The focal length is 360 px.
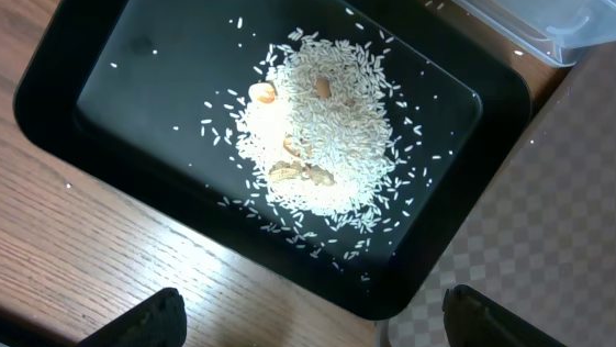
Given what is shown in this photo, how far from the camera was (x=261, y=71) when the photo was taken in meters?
0.244

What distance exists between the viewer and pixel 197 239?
0.860ft

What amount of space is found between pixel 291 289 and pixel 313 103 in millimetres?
141

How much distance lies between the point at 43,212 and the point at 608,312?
1.486 feet

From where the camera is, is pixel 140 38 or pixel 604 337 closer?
pixel 140 38

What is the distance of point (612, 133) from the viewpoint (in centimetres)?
27.0

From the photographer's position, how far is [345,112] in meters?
0.248

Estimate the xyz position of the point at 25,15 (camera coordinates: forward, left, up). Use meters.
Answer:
(0.231, 0.182, 0.101)

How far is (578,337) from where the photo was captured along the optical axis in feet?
0.971

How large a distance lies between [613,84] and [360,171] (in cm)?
20.3

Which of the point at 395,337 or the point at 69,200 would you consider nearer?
the point at 69,200

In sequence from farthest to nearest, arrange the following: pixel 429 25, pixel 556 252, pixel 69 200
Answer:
pixel 556 252 → pixel 69 200 → pixel 429 25

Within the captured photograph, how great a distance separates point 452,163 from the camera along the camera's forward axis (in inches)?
10.39

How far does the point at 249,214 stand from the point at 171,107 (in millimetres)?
92

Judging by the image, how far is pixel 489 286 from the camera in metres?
0.282

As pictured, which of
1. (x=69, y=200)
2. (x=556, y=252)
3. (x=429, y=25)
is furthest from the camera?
(x=556, y=252)

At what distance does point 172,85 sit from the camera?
0.242 meters

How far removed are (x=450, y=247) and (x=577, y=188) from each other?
4.35 inches

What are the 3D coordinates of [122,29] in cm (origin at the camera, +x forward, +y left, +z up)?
(23.4, 12.1, 9.4)

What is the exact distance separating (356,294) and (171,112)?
0.606 feet

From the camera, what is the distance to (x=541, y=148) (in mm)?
268

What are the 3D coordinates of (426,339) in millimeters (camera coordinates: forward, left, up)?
(286, -96, -136)

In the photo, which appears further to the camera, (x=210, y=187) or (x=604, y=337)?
(x=604, y=337)
